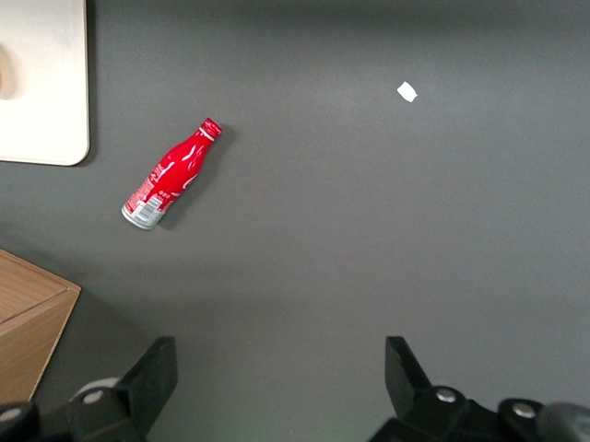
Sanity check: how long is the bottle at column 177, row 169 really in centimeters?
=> 18.9
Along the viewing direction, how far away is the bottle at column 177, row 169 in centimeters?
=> 50.2
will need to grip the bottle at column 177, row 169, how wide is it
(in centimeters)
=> 5.2
